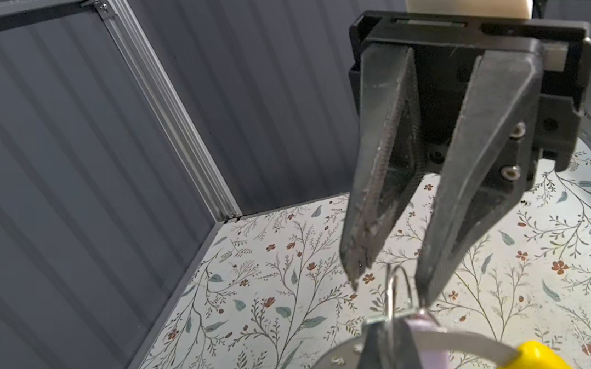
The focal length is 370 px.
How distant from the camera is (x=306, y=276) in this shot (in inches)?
23.39

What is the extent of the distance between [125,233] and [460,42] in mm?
645

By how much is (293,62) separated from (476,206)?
0.592 meters

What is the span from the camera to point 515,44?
0.114 meters

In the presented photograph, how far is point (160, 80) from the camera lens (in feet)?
2.460

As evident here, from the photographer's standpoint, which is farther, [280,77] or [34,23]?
[280,77]

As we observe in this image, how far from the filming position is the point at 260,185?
85.0 cm

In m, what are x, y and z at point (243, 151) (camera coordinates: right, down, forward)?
(-0.098, -0.069, 0.813)

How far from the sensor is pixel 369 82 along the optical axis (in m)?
0.134

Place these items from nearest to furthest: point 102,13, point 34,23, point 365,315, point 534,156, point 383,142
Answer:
point 383,142
point 534,156
point 365,315
point 34,23
point 102,13

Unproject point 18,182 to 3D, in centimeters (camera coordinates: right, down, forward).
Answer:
(-32.2, -1.0, 54.9)

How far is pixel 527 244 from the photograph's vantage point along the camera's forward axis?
44.5 cm

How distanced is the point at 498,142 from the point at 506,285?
0.387 metres

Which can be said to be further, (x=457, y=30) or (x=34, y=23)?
(x=34, y=23)

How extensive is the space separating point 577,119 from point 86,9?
741 millimetres

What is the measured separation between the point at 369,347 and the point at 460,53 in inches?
3.89

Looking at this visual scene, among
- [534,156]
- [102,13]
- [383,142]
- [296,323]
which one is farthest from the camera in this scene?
[102,13]

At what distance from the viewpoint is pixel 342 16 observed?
60.9 cm

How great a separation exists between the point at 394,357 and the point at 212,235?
2.503 ft

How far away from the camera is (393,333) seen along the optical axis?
89 mm

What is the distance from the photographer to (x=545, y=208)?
473 millimetres

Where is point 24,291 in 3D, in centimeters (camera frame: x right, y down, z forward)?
(-30.0, 10.9, 54.1)

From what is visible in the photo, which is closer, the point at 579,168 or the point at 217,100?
the point at 579,168
